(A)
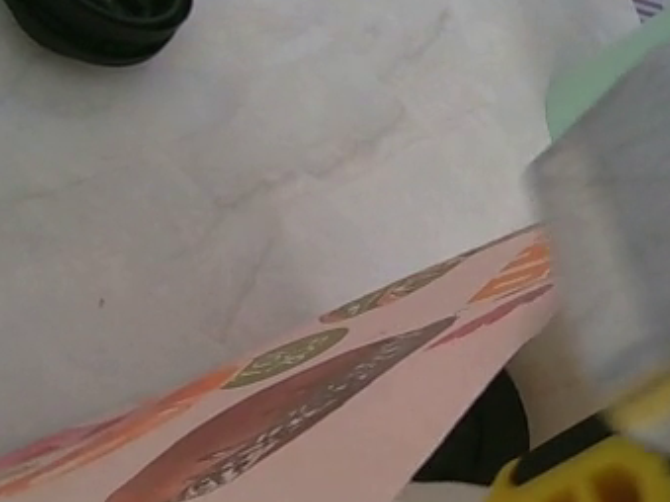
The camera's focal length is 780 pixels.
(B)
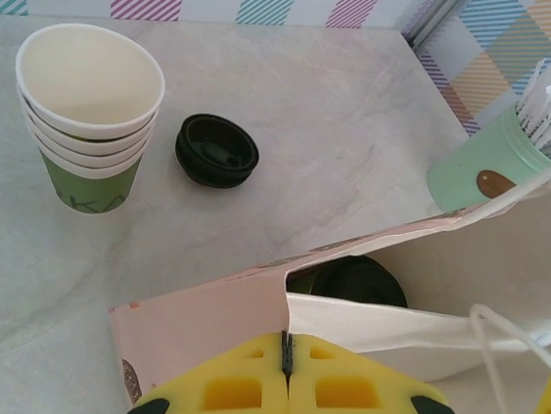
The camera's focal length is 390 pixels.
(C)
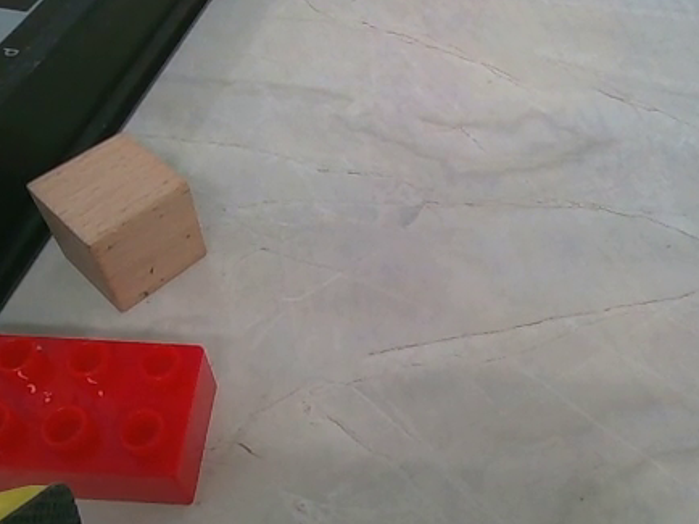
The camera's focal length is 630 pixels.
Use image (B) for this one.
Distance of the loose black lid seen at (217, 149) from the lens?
Roughly 17.1 in.
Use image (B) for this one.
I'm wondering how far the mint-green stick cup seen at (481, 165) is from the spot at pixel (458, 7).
It comes to 15.9 in.
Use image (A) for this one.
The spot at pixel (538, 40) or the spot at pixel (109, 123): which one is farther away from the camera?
The spot at pixel (538, 40) is further away.
